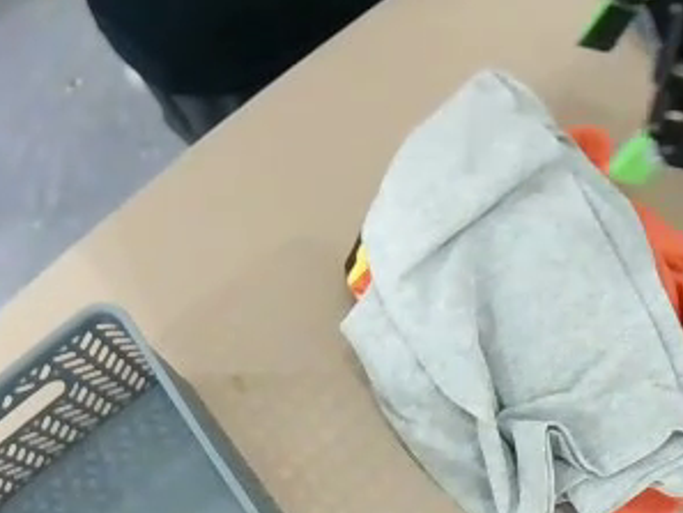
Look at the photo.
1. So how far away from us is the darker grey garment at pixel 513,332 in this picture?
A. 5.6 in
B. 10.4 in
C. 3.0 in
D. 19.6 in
D. 19.6 in
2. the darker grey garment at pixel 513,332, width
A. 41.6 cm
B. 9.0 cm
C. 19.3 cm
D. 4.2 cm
C. 19.3 cm
